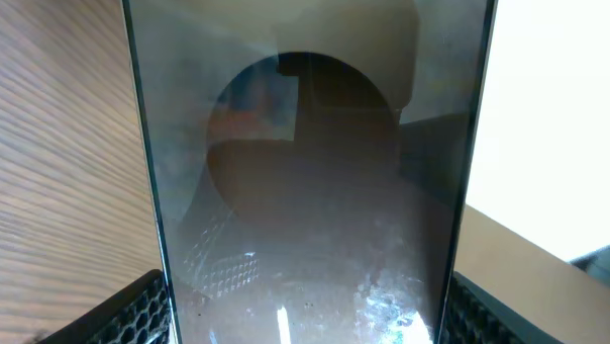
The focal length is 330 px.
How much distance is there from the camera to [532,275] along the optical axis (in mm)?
834

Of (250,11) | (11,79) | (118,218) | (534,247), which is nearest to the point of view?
(250,11)

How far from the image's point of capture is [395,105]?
76mm

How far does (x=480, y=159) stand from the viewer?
747 mm

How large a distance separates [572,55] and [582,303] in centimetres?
68.1

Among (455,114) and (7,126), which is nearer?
(455,114)

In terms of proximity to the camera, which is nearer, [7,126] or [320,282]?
[320,282]

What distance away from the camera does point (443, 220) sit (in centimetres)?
8.3

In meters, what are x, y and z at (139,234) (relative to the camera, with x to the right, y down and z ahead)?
(-0.109, 0.041, 0.216)

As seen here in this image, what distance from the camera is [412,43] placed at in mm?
71

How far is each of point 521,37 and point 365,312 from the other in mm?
493

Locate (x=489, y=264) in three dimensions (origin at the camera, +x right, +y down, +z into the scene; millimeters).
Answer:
(499, 251, 877)

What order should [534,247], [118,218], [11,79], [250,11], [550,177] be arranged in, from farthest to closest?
1. [534,247]
2. [550,177]
3. [118,218]
4. [11,79]
5. [250,11]

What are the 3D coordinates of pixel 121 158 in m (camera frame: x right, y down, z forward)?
(-0.099, -0.007, 0.178)

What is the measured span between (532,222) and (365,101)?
92.8cm

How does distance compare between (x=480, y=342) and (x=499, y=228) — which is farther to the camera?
(x=499, y=228)

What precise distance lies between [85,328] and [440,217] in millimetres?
81

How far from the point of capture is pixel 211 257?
0.09 metres

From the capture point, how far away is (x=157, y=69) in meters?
0.08

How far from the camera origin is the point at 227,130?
80 millimetres

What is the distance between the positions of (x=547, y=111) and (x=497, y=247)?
1.681 ft

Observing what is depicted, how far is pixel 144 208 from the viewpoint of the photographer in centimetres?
20.8

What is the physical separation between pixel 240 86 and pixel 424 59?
4.2 centimetres
